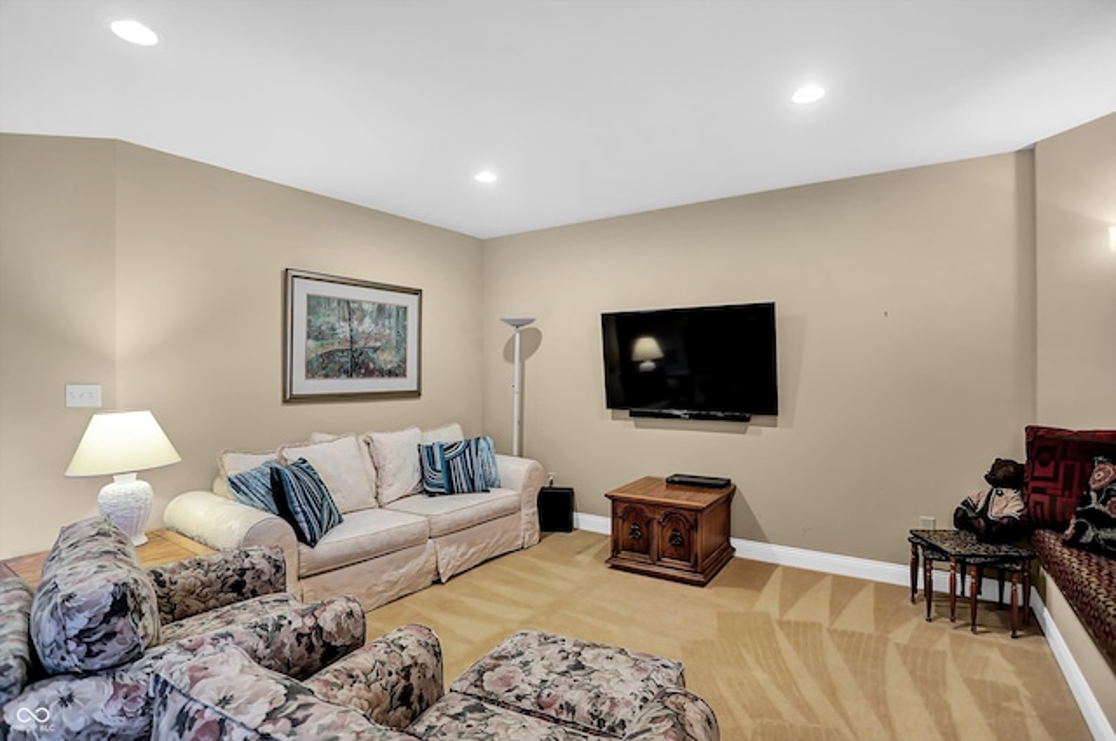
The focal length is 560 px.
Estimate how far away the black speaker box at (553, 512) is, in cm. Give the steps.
Edge pixels: (554, 485), (554, 532)
Physical span ≈ 40.4 cm
Span in pixels = 532 - 485 = 47 px
Depth = focal length · physical span / span in pixels = 560 · 40.4 / 47 = 481.4 cm
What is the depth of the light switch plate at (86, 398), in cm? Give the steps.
Edge pixels: (65, 396), (102, 396)
Physical span ≈ 19.9 cm
Span in pixels = 102 - 65 = 37 px
Depth = focal length · physical span / span in pixels = 560 · 19.9 / 37 = 301.2 cm
